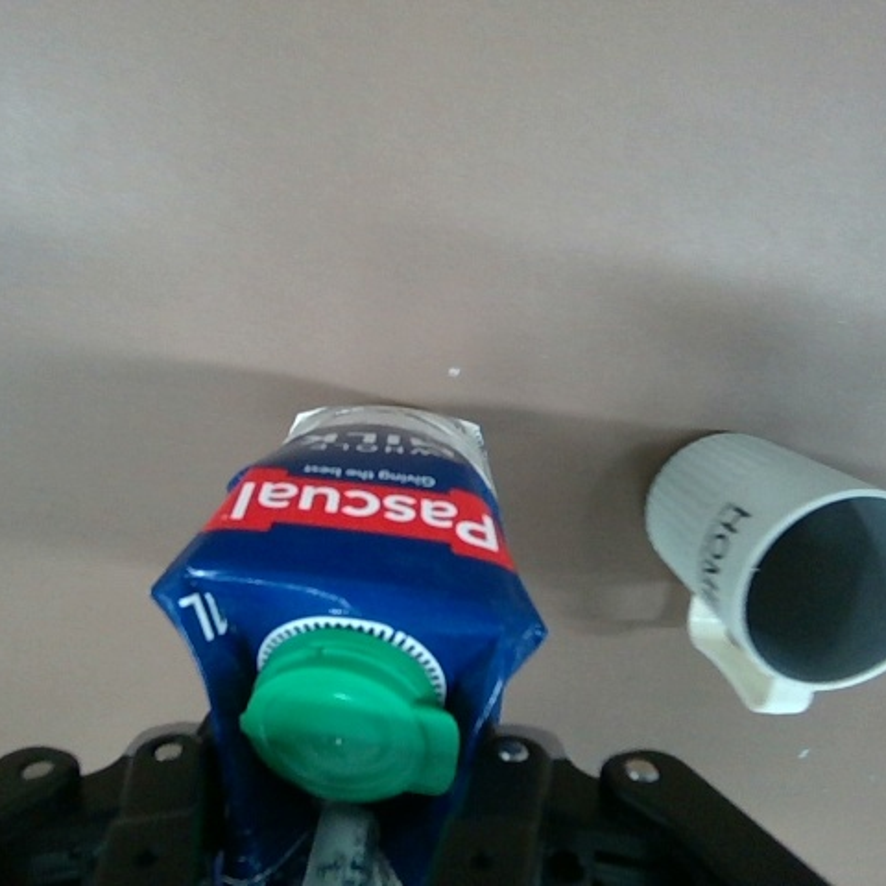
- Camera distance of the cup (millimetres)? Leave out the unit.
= 319
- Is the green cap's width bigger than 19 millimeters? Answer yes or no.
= Yes.
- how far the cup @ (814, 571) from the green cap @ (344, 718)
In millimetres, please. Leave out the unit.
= 286
